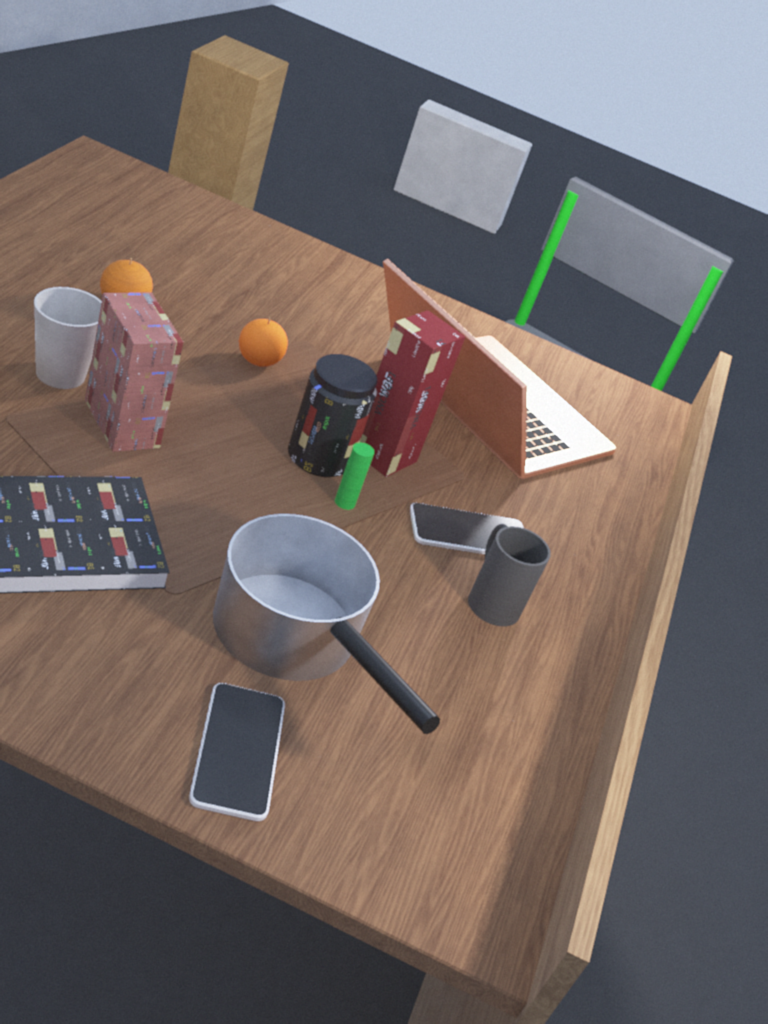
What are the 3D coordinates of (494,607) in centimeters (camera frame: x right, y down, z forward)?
(13.4, 11.6, 148.6)

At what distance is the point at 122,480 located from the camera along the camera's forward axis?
1466mm

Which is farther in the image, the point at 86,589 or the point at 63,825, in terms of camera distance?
the point at 63,825

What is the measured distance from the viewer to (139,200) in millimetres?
2070

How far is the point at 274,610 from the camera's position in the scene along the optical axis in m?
1.272

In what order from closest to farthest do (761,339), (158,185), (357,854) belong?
1. (357,854)
2. (158,185)
3. (761,339)

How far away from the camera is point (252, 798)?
3.906ft

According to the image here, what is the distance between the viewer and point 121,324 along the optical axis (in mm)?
1466

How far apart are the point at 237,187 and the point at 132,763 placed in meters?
2.667

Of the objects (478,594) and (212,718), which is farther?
(478,594)

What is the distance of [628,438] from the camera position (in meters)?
1.937

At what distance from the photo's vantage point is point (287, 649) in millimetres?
1302

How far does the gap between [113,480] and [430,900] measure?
621 mm

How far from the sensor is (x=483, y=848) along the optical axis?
4.055 ft

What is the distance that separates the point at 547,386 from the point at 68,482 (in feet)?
2.757

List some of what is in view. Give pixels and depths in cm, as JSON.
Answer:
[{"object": "cup", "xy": [63, 341], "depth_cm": 155.5}, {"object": "phone", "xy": [238, 752], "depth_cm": 122.8}]

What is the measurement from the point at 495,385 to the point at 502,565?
316mm

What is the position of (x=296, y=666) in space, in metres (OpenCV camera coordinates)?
(-0.094, 0.166, 1.320)
